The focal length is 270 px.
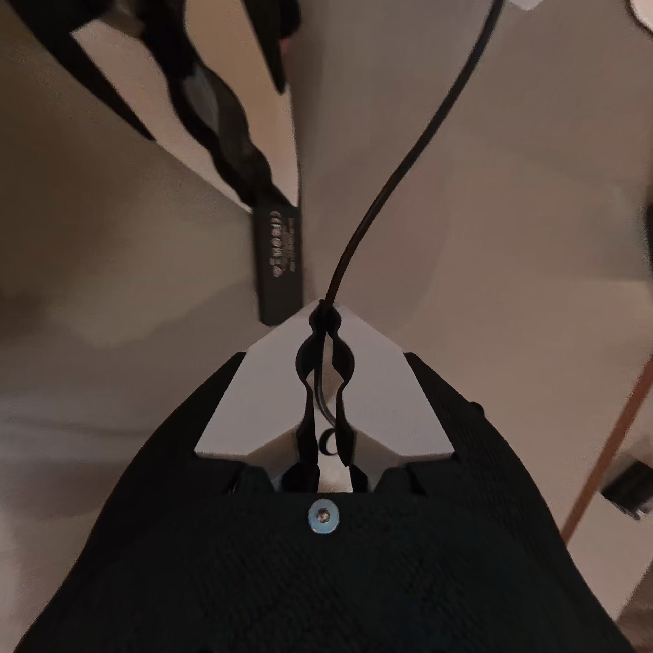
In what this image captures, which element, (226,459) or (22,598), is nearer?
(226,459)

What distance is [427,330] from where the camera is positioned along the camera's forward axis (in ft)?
0.768

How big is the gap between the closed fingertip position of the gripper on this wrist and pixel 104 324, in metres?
0.163

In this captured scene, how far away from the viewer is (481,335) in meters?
0.244

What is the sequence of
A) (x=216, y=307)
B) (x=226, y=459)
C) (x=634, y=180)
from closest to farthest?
(x=226, y=459), (x=216, y=307), (x=634, y=180)

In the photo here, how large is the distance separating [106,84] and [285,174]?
0.269ft

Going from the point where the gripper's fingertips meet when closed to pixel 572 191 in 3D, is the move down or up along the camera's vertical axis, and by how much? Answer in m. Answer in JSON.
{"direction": "up", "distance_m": 0.096}

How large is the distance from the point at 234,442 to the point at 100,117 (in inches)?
8.50

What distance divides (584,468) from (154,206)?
480 mm

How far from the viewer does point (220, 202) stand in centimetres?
18.7

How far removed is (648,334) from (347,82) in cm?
35.9

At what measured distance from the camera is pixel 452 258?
222mm

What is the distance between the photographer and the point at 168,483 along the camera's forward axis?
0.194 feet

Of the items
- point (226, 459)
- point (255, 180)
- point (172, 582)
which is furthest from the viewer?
point (255, 180)

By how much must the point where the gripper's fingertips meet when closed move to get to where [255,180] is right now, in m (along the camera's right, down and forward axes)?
(-0.046, -0.082, 0.026)

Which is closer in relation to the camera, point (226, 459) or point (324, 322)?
point (226, 459)

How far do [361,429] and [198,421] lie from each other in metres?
0.043

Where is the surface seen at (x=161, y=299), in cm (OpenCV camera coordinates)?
(-11.8, -1.9, 19.6)

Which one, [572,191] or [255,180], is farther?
[572,191]

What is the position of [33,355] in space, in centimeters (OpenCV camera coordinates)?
(-20.5, 2.0, 19.2)

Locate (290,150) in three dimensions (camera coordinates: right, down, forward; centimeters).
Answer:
(-1.9, -9.3, 14.4)

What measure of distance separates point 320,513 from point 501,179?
0.258 m

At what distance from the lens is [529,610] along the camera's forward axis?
40 millimetres

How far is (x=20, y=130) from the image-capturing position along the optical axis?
0.161 meters

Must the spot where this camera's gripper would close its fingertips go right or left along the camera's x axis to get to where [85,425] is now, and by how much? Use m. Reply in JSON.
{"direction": "left", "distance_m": 0.184}

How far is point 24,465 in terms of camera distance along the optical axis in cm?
20.9

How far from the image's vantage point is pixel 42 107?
0.526 feet
